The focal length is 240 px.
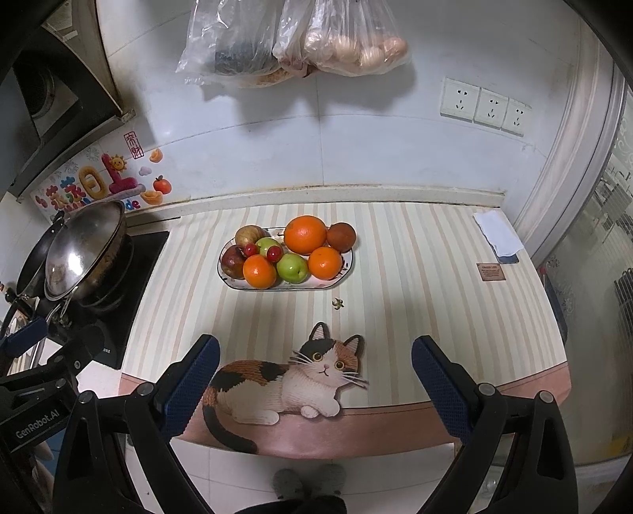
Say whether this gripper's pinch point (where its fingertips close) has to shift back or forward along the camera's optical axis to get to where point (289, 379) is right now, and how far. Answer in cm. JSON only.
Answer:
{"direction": "forward", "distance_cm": 23.7}

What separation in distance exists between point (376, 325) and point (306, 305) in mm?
130

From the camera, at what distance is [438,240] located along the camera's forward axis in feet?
1.69

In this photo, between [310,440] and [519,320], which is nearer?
[310,440]

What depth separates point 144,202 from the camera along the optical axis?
1.977 feet

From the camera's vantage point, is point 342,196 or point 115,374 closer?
point 115,374

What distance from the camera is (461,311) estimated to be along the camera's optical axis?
407mm

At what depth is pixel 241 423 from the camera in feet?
1.06

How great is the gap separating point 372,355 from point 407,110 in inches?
19.10

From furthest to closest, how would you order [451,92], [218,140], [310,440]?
[218,140]
[451,92]
[310,440]

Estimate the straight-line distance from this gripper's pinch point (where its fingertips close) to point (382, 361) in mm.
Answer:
292

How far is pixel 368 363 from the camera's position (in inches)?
14.65

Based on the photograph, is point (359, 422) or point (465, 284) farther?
point (465, 284)

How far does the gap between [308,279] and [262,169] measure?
0.963 ft

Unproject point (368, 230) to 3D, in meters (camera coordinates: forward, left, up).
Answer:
(0.545, -0.124, 0.086)

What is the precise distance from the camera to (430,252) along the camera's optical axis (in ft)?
1.62

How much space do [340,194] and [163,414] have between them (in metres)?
0.59

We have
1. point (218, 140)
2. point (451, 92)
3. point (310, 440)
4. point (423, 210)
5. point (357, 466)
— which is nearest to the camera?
point (310, 440)

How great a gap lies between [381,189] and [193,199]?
51.2 cm

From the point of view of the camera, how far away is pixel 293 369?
375 mm

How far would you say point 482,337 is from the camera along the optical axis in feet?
1.22

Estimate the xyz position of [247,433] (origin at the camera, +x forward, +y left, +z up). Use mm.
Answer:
(312, 105, -260)

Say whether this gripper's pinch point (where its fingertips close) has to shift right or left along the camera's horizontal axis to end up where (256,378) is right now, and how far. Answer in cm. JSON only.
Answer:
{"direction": "left", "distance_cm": 9.5}

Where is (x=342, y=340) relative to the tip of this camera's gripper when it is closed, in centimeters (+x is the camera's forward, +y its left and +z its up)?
(27.1, -4.6, -8.5)

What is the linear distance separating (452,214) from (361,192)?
0.825 ft

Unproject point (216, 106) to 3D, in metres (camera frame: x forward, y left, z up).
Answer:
(0.402, 0.204, 0.339)

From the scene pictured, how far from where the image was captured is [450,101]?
0.36 m
